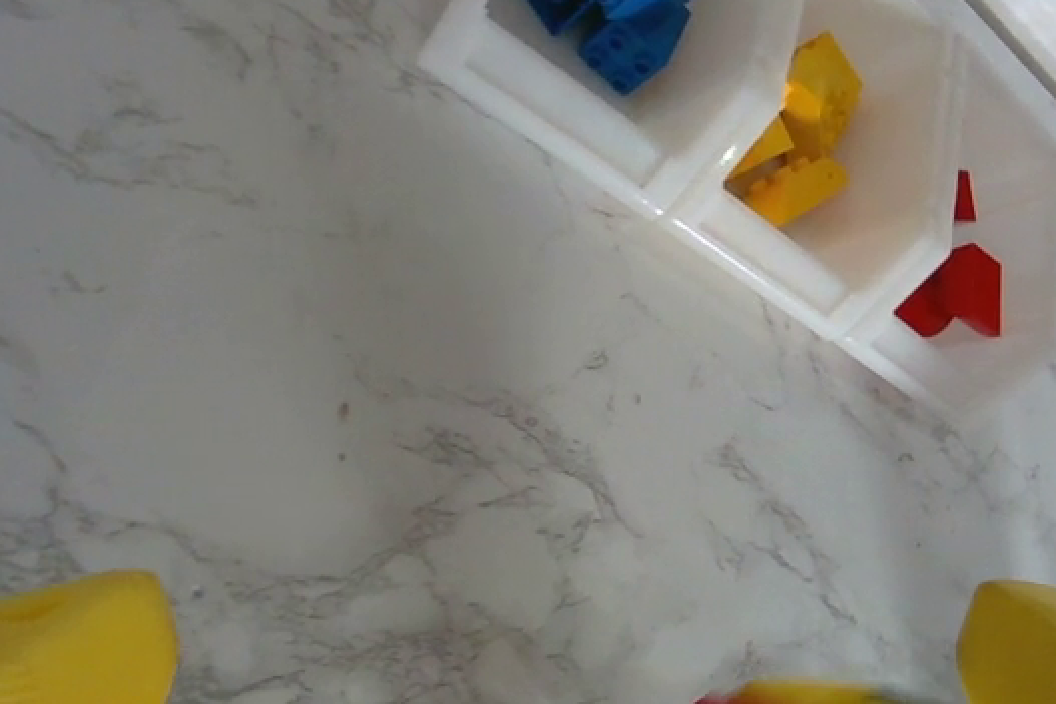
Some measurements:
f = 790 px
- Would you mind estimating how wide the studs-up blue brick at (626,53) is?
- 2.7 centimeters
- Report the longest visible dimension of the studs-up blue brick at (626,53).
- 4.7 centimeters
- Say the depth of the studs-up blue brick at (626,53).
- 35.6 centimeters
